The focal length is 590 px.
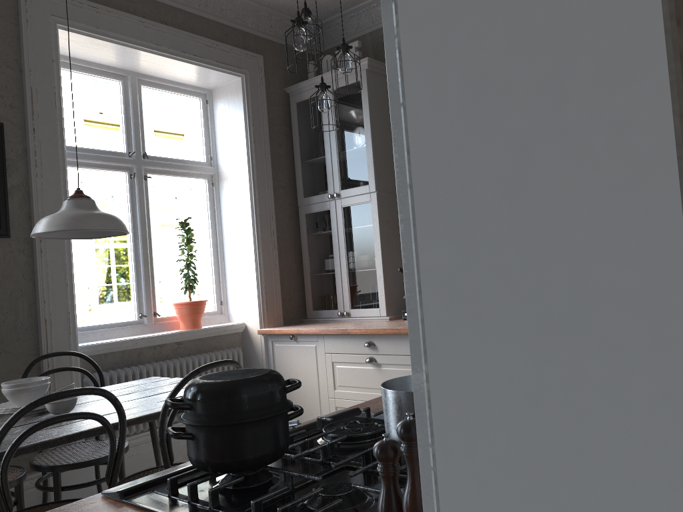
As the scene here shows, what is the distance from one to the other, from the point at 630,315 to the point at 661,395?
44 mm

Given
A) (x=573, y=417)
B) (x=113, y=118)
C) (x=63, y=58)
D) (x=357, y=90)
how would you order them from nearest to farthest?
(x=573, y=417), (x=63, y=58), (x=357, y=90), (x=113, y=118)

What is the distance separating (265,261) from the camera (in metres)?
4.48

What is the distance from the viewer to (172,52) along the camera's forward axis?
4.01m

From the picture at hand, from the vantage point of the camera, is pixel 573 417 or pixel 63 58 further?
pixel 63 58

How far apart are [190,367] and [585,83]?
13.3 ft

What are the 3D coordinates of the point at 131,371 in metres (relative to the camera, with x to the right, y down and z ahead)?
(-1.50, 0.74, 3.76)

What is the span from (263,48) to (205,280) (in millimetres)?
4832

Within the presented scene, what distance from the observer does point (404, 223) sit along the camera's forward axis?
474 mm

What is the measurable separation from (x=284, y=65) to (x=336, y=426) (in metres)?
4.16

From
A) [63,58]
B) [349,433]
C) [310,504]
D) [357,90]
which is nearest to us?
[310,504]

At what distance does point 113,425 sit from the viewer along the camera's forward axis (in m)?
2.13

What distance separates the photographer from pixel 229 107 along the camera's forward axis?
180 inches

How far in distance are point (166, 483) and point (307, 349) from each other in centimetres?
312

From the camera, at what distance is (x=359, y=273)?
4389 millimetres

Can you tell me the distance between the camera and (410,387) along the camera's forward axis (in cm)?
115

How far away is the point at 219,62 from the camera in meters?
4.30

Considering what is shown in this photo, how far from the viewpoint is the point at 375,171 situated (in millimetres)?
4272

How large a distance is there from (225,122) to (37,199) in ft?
5.61

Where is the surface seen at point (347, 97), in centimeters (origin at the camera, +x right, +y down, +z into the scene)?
(-14, -119, 442)

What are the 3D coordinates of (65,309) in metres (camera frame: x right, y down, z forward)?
(-1.69, 0.30, 3.31)

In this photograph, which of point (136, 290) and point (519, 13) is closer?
point (519, 13)

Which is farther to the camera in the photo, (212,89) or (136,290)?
(212,89)
